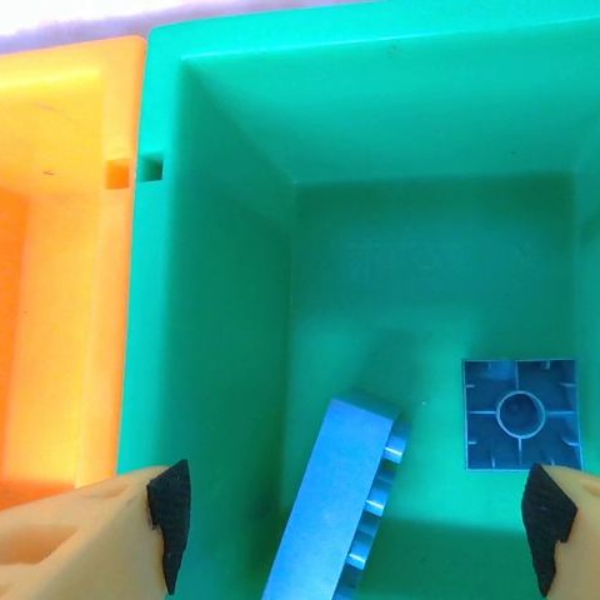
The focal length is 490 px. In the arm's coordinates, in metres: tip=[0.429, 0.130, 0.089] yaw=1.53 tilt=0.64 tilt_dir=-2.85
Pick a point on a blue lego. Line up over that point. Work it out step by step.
Blue lego: pixel (523, 421)
Spot straight below the gripper: (393, 454)
Offset right in the image ≈ 0.036 m
Offset up in the image ≈ 0.008 m
Image right, in the arm's axes = (cos(yaw), sin(yaw)) = (cos(1.53), sin(1.53)) = (0.041, 0.999)
Image up, in the arm's axes = (-sin(yaw), cos(yaw)) = (-0.999, 0.041)
Move = offset right × image right + offset up × image up = 0.036 × (0.041, 0.999) + 0.008 × (-0.999, 0.041) = (-0.007, 0.036) m
Goal = tip + move = (0.429, 0.130) + (-0.007, 0.036) = (0.422, 0.166) m
Length of the move = √((-0.007)² + 0.036²) = 0.037 m
Lined up already (within 0.02 m)? 0.037 ≥ 0.02, so no
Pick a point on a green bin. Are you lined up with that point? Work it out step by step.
Green bin: pixel (390, 193)
Spot straight below the gripper: (393, 454)
Offset right in the image ≈ -0.004 m
Offset up in the image ≈ 0.086 m
Image right, in the arm's axes = (cos(yaw), sin(yaw)) = (cos(1.53), sin(1.53)) = (0.041, 0.999)
Image up, in the arm's axes = (-sin(yaw), cos(yaw)) = (-0.999, 0.041)
Move = offset right × image right + offset up × image up = -0.004 × (0.041, 0.999) + 0.086 × (-0.999, 0.041) = (-0.086, 0.000) m
Goal = tip + move = (0.429, 0.130) + (-0.086, 0.000) = (0.343, 0.130) m
Length of the move = √((-0.086)² + 0.000²) = 0.086 m
Lined up (within 0.02 m)? 0.086 ≥ 0.02, so no
